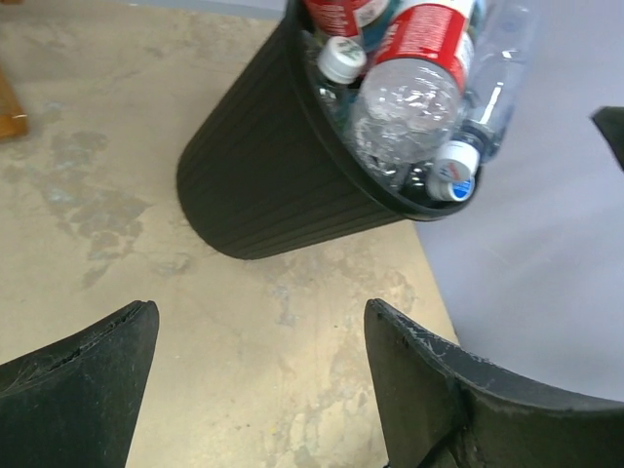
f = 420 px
Determine whether the spot at pixel (517, 355) or the spot at pixel (466, 399) is closer to the camera. The spot at pixel (466, 399)
Give me the direct distance from the spot at pixel (409, 352) to the spot at pixel (517, 355). Report lengths in centimetres. Roughly 79.0 cm
Quick one: depth of the spot at pixel (544, 160) in centimetres? Roughly 67.6 cm
I want to know how far the spot at pixel (436, 246) is from the camera. Report lengths in centimetres. Roughly 81.8 cm
what is distance of the spot at pixel (383, 148) to the camera
Report lengths in centimetres. Roughly 28.7 cm
The spot at pixel (409, 352) or the spot at pixel (116, 86): which one is farther away from the camera? The spot at pixel (116, 86)
